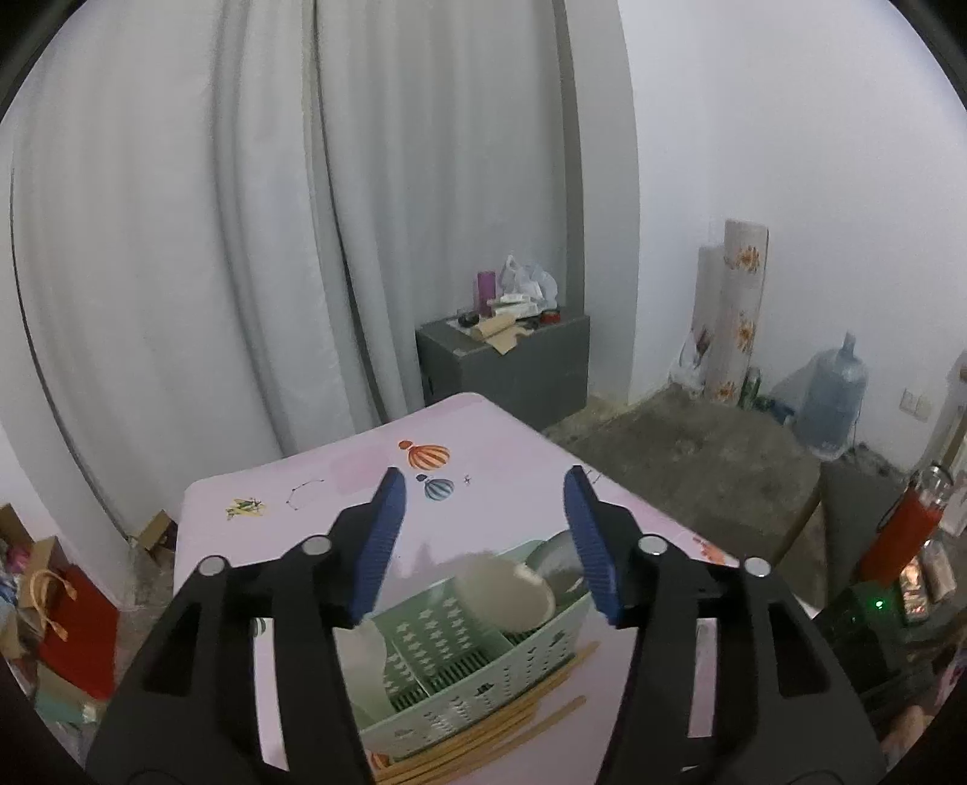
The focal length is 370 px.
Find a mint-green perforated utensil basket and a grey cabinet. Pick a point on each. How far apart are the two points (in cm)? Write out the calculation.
Mint-green perforated utensil basket: pixel (484, 683), depth ≈ 15.6 cm
Grey cabinet: pixel (502, 363), depth ≈ 110.3 cm
Offset across the image ≈ 23.4 cm
Depth offset = 110.3 - 15.6 = 94.7 cm
Distance = sqrt(offset across the image^2 + depth offset^2) = sqrt(23.4^2 + 94.7^2) = 97.5 cm
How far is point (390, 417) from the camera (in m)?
1.15
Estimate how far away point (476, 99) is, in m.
1.01
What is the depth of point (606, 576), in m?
0.07
